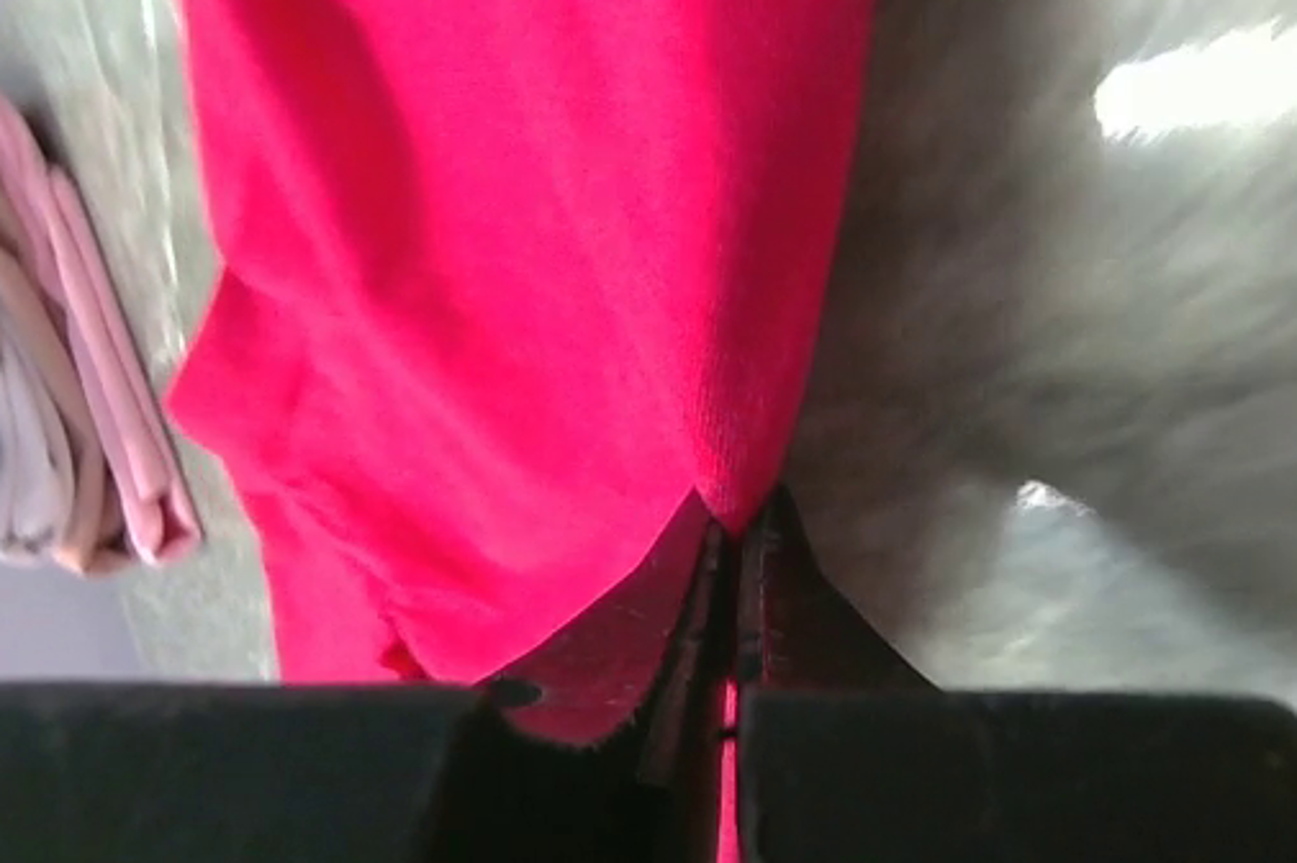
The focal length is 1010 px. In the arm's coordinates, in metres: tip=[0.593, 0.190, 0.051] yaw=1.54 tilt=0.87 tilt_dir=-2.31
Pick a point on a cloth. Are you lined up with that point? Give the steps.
Cloth: pixel (65, 255)
Going straight down, the gripper lands at: (850, 449)
Offset right in the picture ≈ -0.397 m
Offset up in the picture ≈ -0.026 m (as if seen from straight overhead; perspective puts the point's pixel above the landing spot)
Picture right, in the arm's axes = (cos(yaw), sin(yaw)) = (cos(1.54), sin(1.54)) = (0.031, 1.000)
Picture up, in the arm's axes = (-sin(yaw), cos(yaw)) = (-1.000, 0.031)
Move = offset right × picture right + offset up × picture up = -0.397 × (0.031, 1.000) + (-0.026) × (-1.000, 0.031) = (0.014, -0.398) m
New position = tip + move = (0.593, 0.190) + (0.014, -0.398) = (0.607, -0.208) m
Length of the move = √(0.014² + (-0.398)²) = 0.398 m
Lined up (within 0.02 m)? 0.398 ≥ 0.02, so no
